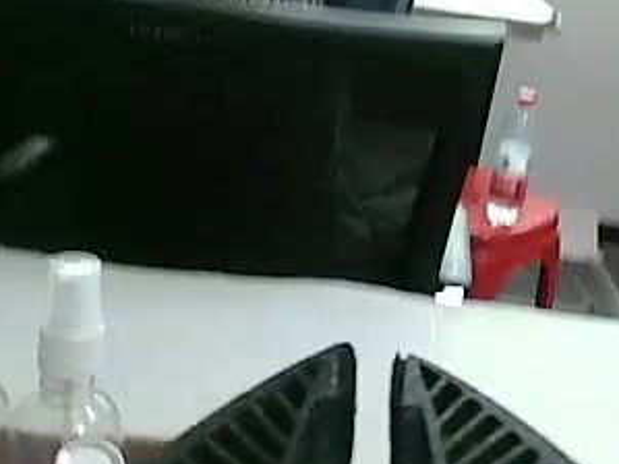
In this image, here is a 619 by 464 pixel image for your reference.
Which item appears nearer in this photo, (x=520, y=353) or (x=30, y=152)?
(x=520, y=353)

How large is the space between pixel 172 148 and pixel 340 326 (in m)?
0.271

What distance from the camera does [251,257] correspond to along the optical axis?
2.746ft

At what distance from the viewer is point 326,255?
0.834 metres

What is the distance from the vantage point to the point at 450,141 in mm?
753

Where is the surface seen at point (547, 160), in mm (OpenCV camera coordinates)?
(606, -183, 2330)

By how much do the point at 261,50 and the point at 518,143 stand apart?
0.962 m

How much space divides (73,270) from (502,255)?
1.267 meters

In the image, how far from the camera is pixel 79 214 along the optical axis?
0.833 m

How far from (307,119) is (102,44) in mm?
161

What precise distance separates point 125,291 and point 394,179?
11.64 inches

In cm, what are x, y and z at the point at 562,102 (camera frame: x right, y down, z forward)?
(62.3, -32.1, 225.6)

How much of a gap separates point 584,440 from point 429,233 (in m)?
0.349

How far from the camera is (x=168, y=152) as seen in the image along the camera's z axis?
78.4cm

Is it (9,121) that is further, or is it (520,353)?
(9,121)

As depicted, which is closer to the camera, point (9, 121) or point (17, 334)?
point (17, 334)

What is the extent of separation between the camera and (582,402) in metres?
0.535

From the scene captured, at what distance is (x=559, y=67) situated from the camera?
7.279 ft

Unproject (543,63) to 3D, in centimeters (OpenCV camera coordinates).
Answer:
(56.7, -41.1, 222.1)

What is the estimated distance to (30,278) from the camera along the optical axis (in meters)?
0.582

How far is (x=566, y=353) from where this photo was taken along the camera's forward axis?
0.579 metres
